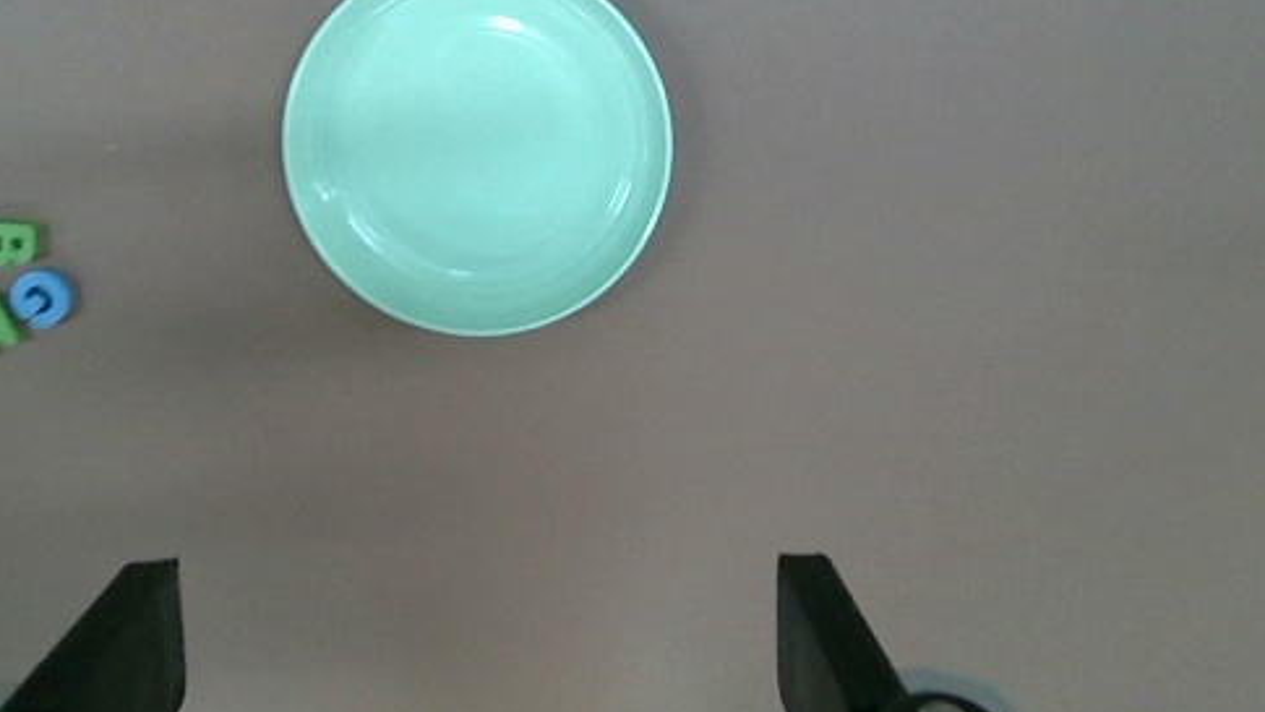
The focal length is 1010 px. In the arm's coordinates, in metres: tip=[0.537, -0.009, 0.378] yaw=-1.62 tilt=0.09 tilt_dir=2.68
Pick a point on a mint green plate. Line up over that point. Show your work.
Mint green plate: pixel (478, 126)
Going straight down, the gripper lands at: (544, 175)
Gap right in the image: about -0.034 m
Gap up in the image: about 0.026 m
Image right, in the arm's axes = (cos(yaw), sin(yaw)) = (cos(-1.62), sin(-1.62)) = (-0.049, -0.999)
Image up, in the arm's axes = (-sin(yaw), cos(yaw)) = (0.999, -0.049)
Move = gap right * image right + gap up * image up = -0.034 * (-0.049, -0.999) + 0.026 * (0.999, -0.049) = (0.028, 0.033) m
New position = tip + move = (0.537, -0.009) + (0.028, 0.033) = (0.565, 0.024) m
Length of the move = sqrt(0.028^2 + 0.033^2) = 0.043 m
Lined up already (within 0.02 m)? 0.043 >= 0.02, so no
